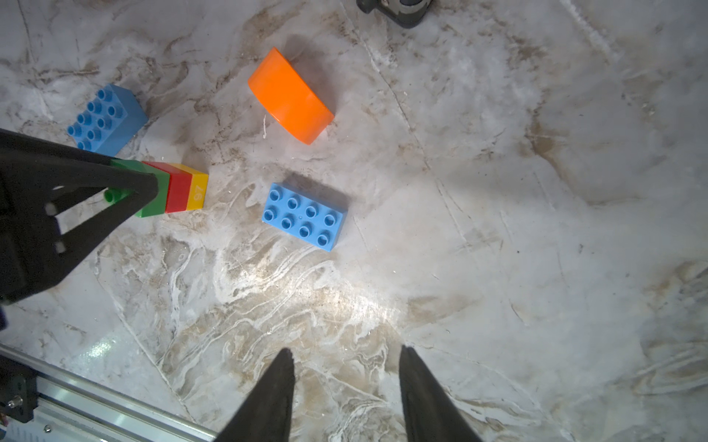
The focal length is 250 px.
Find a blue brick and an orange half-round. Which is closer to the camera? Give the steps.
Blue brick: pixel (111, 120), depth ≈ 22.3 cm
Orange half-round: pixel (284, 94), depth ≈ 17.3 cm
Depths: 17.3 < 22.3
Answer: orange half-round
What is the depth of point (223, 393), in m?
0.264
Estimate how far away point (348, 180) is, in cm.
20.9
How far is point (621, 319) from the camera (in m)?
0.183
